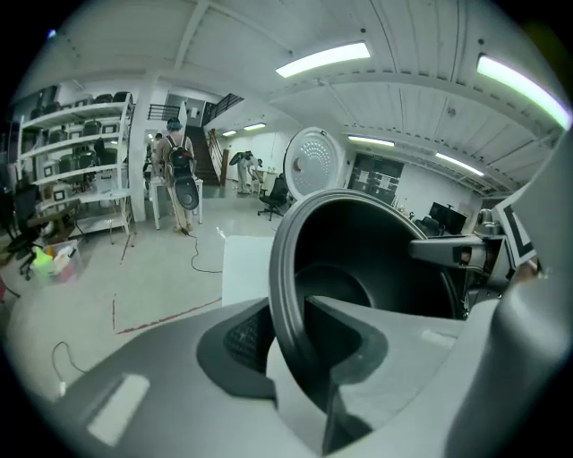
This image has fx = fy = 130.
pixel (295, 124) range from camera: 3.41 m
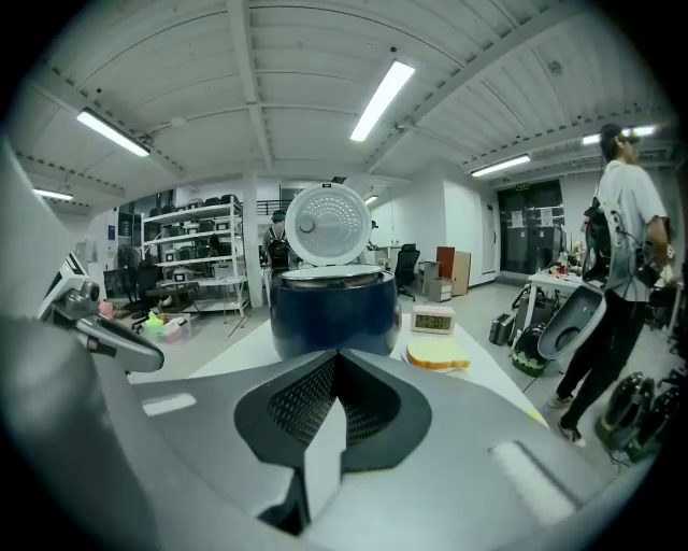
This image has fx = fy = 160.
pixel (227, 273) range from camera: 2.41 m
